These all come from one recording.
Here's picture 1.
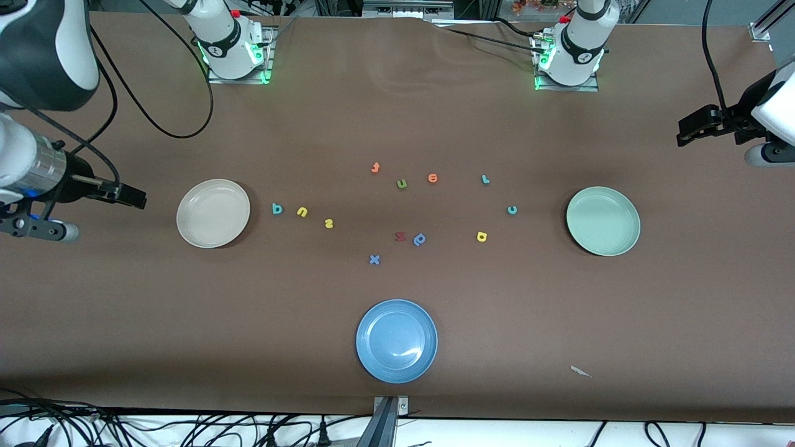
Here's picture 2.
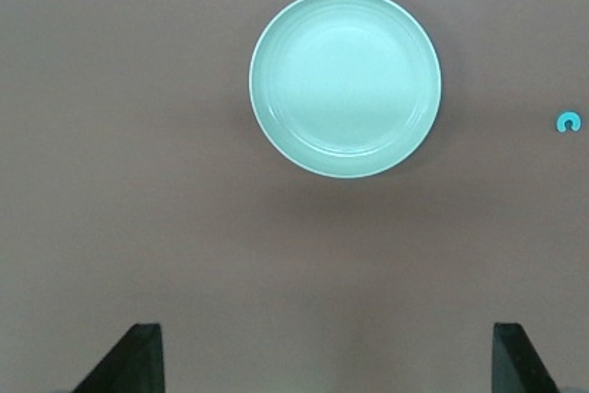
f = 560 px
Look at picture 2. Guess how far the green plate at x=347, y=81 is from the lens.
59.4 cm

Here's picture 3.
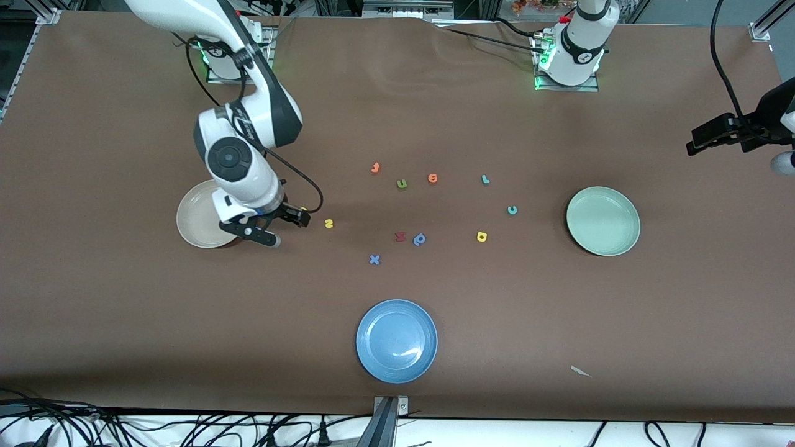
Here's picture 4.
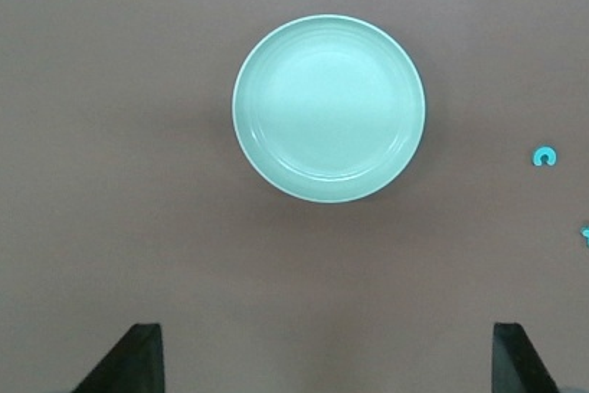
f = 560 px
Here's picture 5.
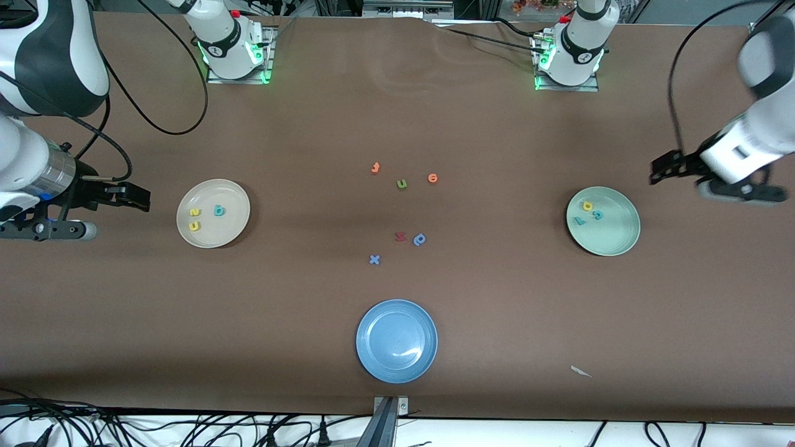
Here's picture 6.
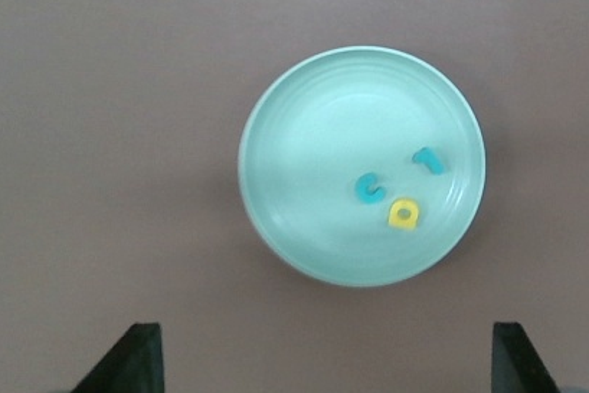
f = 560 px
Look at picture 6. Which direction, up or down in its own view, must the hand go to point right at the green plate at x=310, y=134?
up

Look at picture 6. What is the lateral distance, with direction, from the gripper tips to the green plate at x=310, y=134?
left: 3.6 cm

